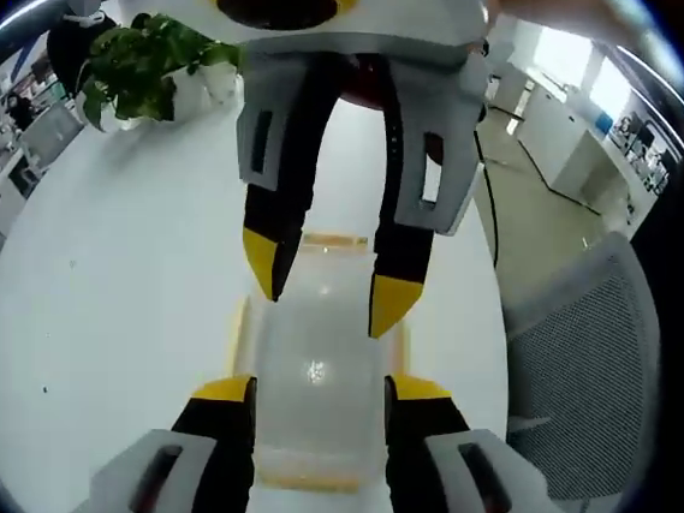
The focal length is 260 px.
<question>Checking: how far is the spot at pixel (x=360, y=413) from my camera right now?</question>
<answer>Maybe 19 cm.</answer>
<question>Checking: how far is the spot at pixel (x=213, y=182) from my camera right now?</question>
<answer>Maybe 32 cm.</answer>
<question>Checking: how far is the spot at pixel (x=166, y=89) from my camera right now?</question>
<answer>Maybe 32 cm.</answer>
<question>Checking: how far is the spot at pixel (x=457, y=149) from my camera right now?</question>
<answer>Maybe 7 cm.</answer>
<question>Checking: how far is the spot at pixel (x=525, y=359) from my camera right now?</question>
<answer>Maybe 23 cm.</answer>
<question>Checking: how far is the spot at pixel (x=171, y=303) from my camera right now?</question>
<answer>Maybe 23 cm.</answer>
